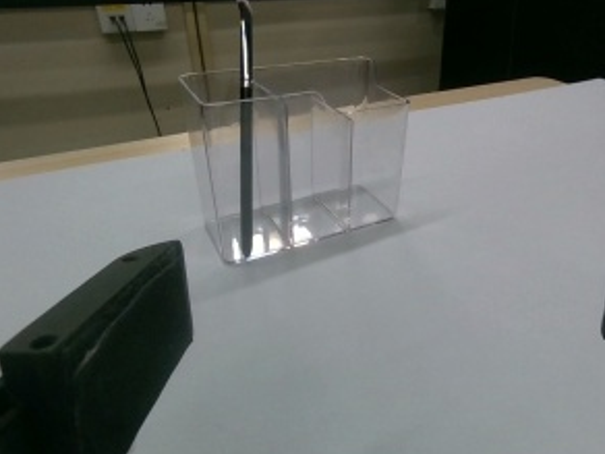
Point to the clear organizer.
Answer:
(297, 160)

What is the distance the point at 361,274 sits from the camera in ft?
0.890

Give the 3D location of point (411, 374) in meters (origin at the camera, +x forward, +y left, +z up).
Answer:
(0.209, -0.052, -0.070)

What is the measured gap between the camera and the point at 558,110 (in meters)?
0.506

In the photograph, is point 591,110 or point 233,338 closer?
point 233,338

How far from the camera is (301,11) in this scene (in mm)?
1538

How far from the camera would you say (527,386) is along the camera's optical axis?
199 mm

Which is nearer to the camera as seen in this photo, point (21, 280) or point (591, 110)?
point (21, 280)

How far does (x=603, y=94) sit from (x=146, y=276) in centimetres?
66.9

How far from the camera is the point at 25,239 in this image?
316 mm

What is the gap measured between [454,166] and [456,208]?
0.072 metres

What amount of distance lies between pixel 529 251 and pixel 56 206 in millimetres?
338

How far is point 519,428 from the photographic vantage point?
0.182 m

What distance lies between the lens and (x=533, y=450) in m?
0.174

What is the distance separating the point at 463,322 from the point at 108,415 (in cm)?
20.4

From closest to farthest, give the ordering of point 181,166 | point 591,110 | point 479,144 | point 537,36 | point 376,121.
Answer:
1. point 376,121
2. point 181,166
3. point 479,144
4. point 591,110
5. point 537,36

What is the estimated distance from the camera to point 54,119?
1.360 meters

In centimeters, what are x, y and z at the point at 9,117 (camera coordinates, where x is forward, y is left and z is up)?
(130.8, 78.7, 29.7)
